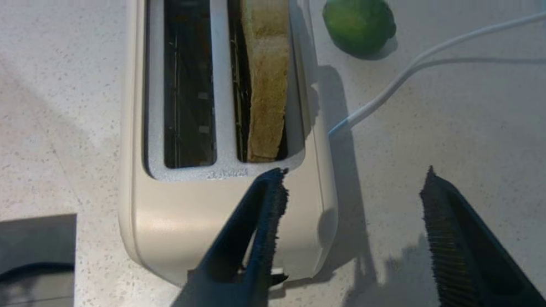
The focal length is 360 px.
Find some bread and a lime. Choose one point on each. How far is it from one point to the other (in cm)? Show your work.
Bread: pixel (266, 83), depth ≈ 16.5 cm
Lime: pixel (360, 21), depth ≈ 39.5 cm
Offset in the image plane ≈ 16.3 cm
Depth offset = 39.5 - 16.5 = 23.0 cm
Distance = √(offset in the image plane² + depth offset²) = √(16.3² + 23.0²) = 28.2 cm
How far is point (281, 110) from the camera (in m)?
0.175
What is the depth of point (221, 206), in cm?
19.9
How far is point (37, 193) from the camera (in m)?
0.353
